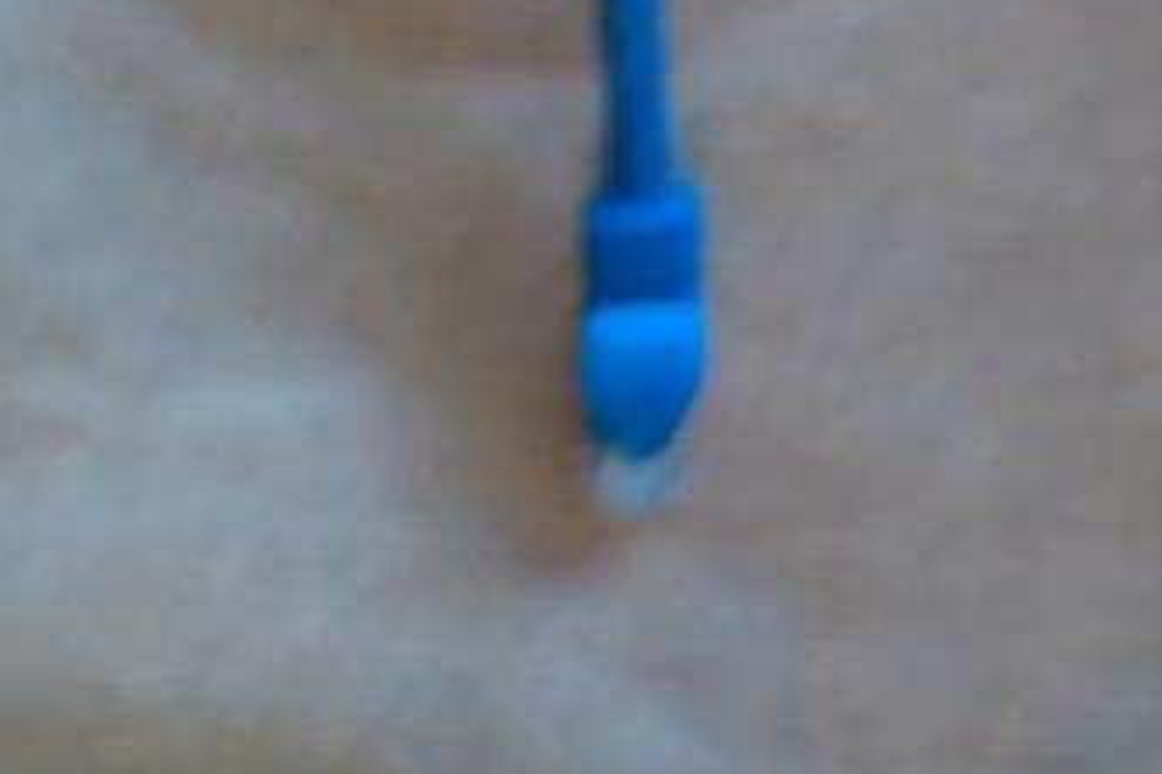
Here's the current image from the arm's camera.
A gripper closing on the plug needs an opening of about 1.4 cm.
The plug lies at roughly 24.0 cm from the camera.
